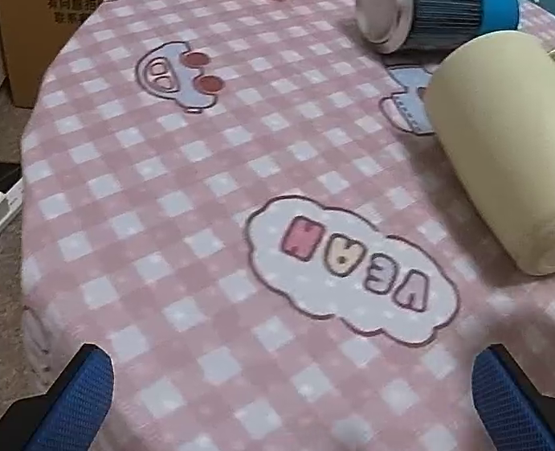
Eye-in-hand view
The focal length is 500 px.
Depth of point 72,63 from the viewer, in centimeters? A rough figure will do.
27
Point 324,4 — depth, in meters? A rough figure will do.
0.36
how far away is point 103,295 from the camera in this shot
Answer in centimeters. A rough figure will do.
18
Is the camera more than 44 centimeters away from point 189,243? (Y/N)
N.
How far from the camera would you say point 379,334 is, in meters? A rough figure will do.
0.19
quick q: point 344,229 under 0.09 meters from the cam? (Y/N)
N.
